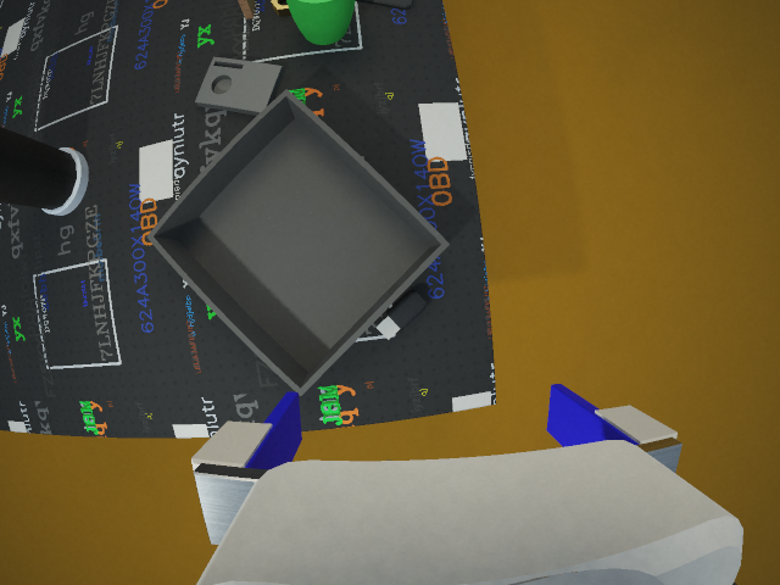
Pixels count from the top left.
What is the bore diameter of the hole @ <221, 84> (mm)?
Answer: 26 millimetres
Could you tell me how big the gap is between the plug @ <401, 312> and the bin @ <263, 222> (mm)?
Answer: 9 millimetres
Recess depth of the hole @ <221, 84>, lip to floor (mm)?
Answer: 11 millimetres
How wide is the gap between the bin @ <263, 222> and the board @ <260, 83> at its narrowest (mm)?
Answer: 21 millimetres
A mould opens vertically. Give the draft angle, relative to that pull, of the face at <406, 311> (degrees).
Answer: 90 deg
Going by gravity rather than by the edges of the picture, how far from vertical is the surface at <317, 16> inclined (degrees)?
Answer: 3 deg
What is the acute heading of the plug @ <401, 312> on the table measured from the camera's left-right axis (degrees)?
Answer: 43 deg
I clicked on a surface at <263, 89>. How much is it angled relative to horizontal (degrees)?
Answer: 1 deg
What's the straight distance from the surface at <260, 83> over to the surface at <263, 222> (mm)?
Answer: 164 millimetres
